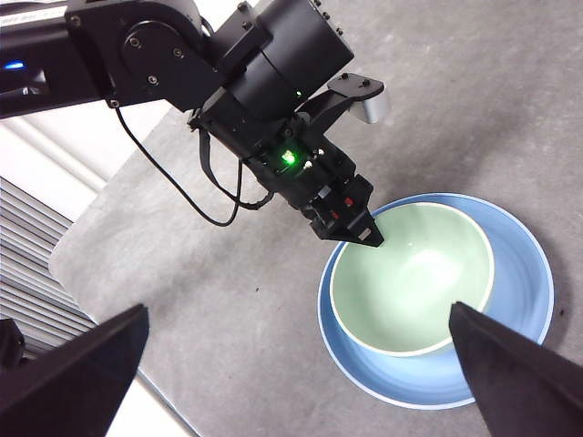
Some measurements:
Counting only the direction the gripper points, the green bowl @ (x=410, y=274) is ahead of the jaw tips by nine inches.
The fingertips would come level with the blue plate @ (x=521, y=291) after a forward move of seven inches.
